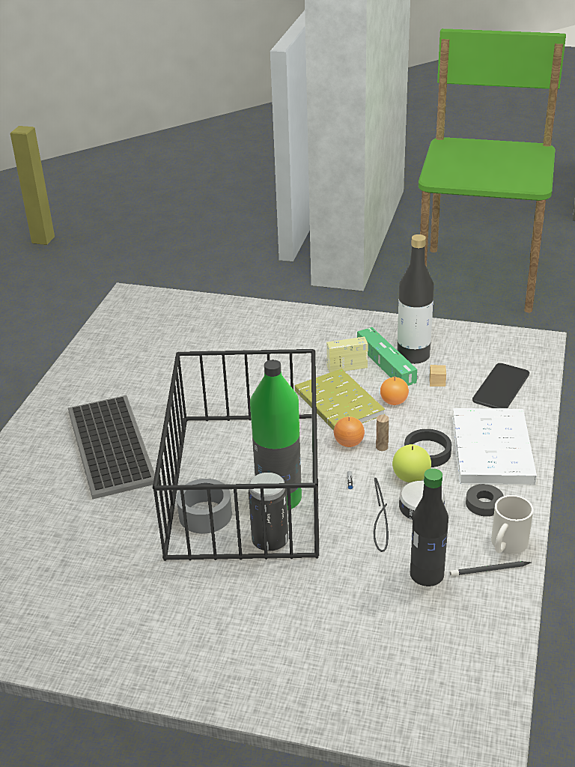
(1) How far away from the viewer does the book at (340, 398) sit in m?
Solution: around 2.24 meters
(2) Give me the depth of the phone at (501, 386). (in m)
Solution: around 2.27 meters
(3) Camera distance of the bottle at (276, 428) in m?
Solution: around 1.86 meters
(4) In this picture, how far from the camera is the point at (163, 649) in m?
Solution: around 1.72 meters
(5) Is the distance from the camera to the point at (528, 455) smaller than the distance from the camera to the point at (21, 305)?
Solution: yes
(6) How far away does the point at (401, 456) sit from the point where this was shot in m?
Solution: around 2.00 meters
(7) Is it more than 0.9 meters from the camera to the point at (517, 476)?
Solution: yes
